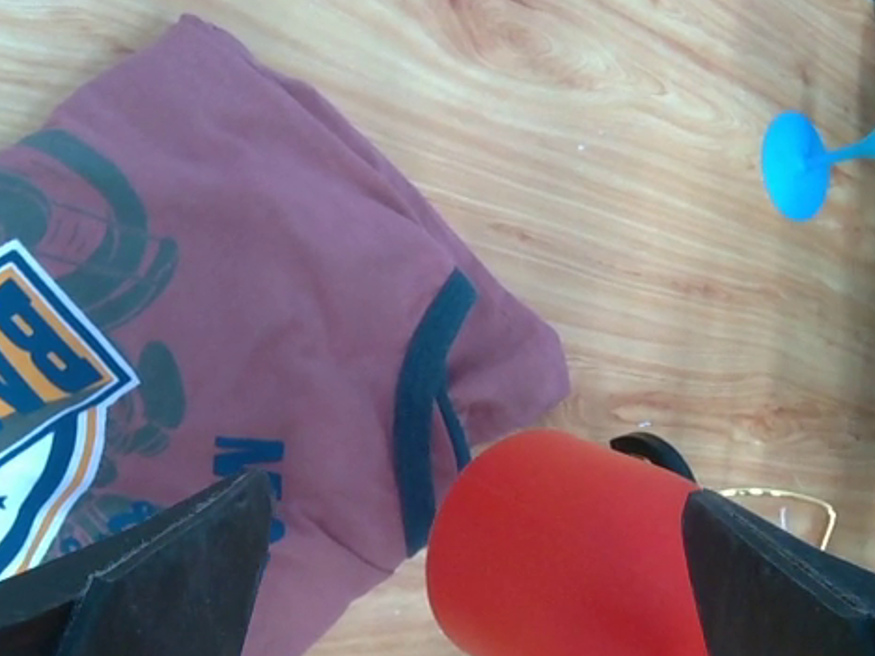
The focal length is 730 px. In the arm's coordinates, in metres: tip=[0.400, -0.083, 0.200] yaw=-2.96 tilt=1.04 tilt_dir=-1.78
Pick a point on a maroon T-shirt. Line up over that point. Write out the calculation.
Maroon T-shirt: pixel (185, 289)
Spot straight below the gripper: (254, 463)
Offset right in the picture: about -0.031 m
Offset up in the picture: about 0.064 m
Picture right, in the arm's axes = (cos(yaw), sin(yaw)) = (cos(-2.96), sin(-2.96)) = (-0.984, -0.181)
Picture up, in the arm's axes = (-sin(yaw), cos(yaw)) = (0.181, -0.984)
Move = offset right * picture right + offset up * picture up = -0.031 * (-0.984, -0.181) + 0.064 * (0.181, -0.984) = (0.042, -0.057) m
Goal = tip + move = (0.400, -0.083) + (0.042, -0.057) = (0.442, -0.140) m
Length of the move = sqrt(0.042^2 + (-0.057)^2) = 0.071 m
Lined up before moving (within 0.02 m)? 0.071 >= 0.02, so no
